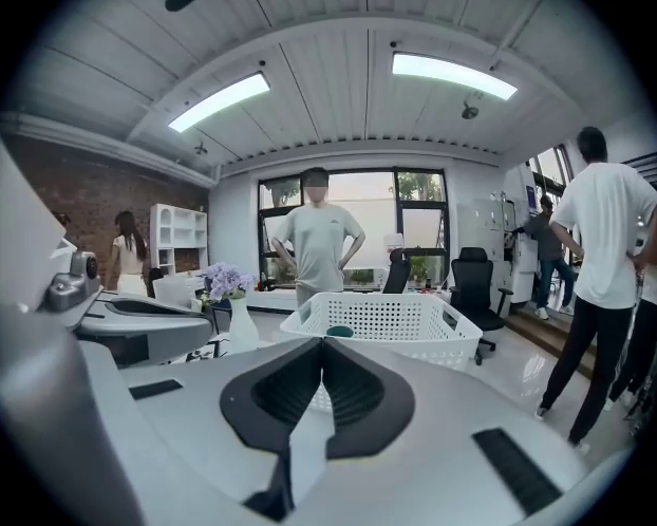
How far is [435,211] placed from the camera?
2.486 metres

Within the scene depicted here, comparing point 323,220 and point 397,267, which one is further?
point 397,267

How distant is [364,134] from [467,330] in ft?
9.209

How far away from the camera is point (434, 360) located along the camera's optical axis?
0.209 m

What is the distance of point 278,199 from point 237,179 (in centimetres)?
95.9

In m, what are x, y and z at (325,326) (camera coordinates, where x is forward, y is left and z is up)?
(0.497, 0.008, -0.207)

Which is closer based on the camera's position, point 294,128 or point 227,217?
point 294,128

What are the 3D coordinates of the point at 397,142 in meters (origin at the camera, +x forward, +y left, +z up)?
(2.077, -1.118, 1.940)

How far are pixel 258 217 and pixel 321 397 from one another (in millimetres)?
3249

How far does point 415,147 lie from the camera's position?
2.040 m

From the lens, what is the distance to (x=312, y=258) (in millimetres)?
1148

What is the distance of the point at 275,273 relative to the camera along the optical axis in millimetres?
3148

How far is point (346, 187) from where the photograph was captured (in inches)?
106.23

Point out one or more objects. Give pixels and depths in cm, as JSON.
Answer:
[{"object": "basket", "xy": [395, 320], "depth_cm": 44.6}, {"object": "teal cup", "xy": [338, 332], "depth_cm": 44.3}]

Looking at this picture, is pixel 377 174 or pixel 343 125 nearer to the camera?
pixel 343 125

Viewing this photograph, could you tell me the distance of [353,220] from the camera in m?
1.230

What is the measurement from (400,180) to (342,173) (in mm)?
1048

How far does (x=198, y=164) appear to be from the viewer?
228.3 centimetres
